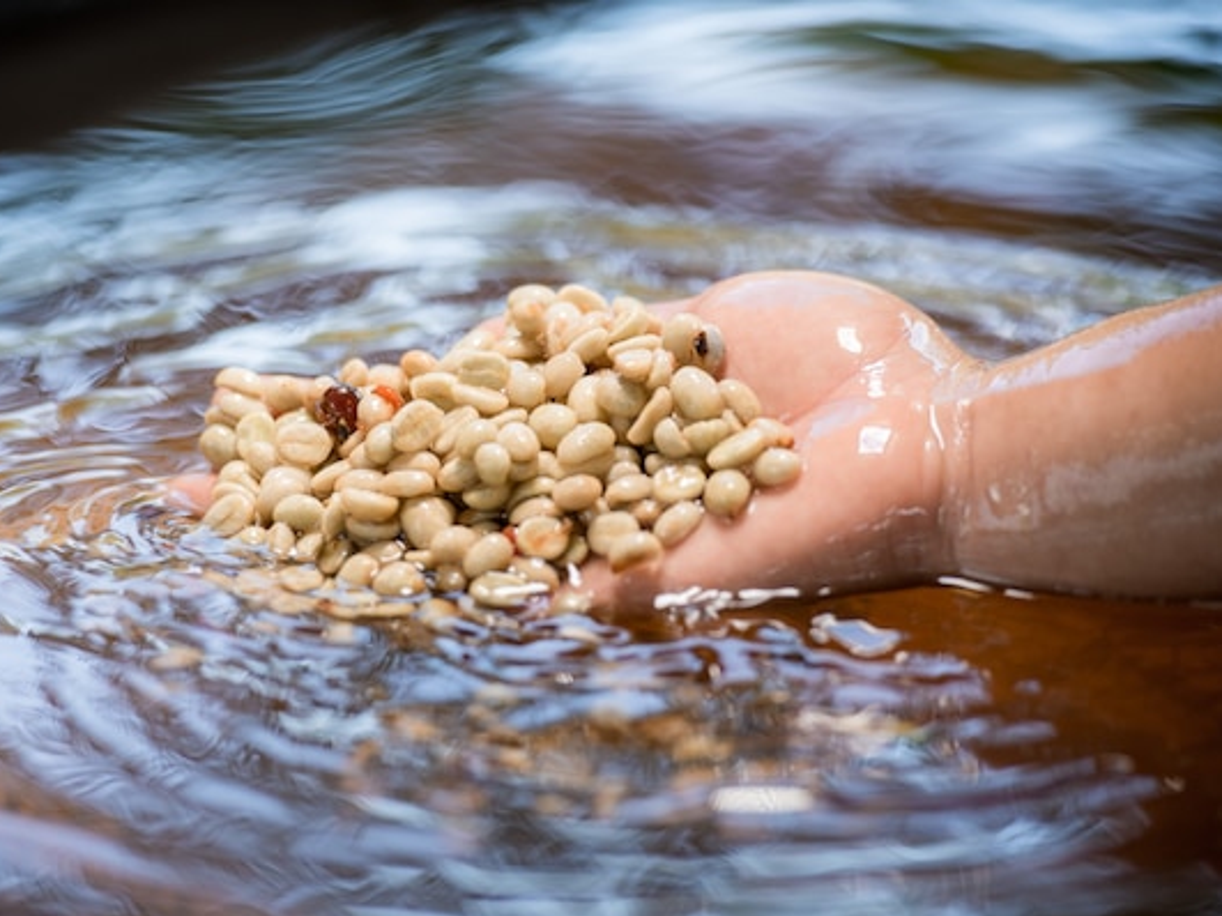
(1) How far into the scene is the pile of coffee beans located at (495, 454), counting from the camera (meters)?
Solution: About 0.558 meters.
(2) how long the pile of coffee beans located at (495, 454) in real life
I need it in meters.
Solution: 0.125 meters.
